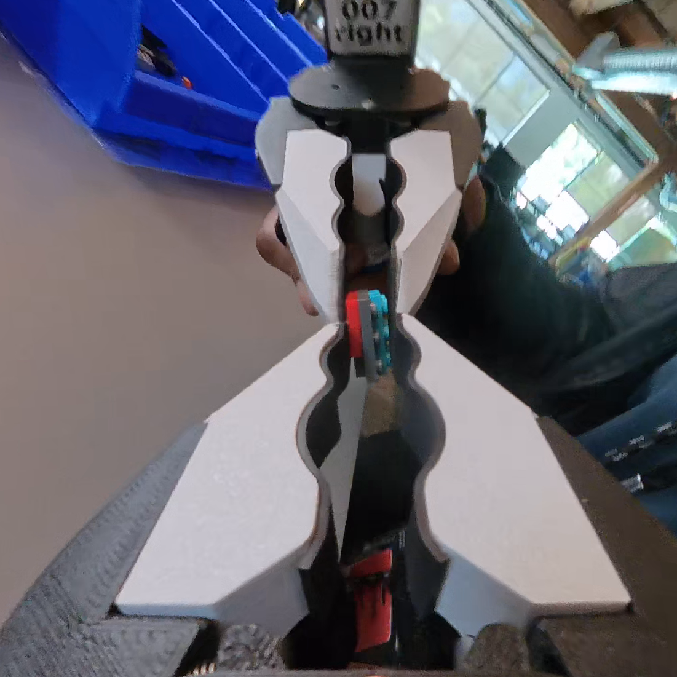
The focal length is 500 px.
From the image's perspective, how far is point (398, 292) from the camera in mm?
156

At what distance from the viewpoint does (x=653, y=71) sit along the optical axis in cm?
475.5

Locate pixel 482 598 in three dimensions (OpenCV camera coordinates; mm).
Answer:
(19, 35, 62)

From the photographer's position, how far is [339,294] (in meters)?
0.158

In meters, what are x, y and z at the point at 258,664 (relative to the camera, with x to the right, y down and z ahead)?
(-0.009, 0.038, 0.055)

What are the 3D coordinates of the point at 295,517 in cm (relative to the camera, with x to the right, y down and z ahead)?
(-0.6, 2.8, 7.4)

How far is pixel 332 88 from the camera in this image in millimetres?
232

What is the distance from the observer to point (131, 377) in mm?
226

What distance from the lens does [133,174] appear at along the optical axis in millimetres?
358

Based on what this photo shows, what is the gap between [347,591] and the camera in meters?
0.220

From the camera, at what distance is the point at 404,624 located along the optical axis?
21.5cm

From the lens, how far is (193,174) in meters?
0.406
